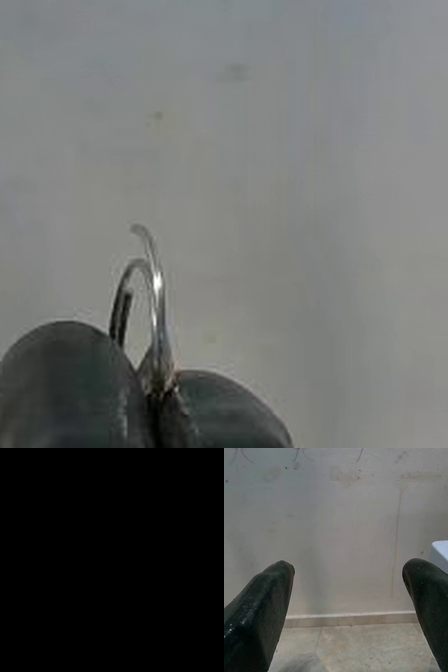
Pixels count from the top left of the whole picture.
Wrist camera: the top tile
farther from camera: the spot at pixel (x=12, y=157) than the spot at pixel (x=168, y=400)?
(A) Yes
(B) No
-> (A)
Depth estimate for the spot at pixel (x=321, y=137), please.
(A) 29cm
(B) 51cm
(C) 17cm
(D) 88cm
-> (D)
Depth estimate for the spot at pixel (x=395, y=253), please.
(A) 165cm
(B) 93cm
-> (B)
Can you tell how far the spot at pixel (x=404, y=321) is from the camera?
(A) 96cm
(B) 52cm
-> (A)
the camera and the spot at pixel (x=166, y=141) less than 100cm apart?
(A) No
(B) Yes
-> (B)
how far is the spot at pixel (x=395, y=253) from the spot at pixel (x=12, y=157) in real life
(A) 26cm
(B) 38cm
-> (B)
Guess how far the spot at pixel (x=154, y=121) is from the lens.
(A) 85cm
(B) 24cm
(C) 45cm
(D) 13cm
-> (A)
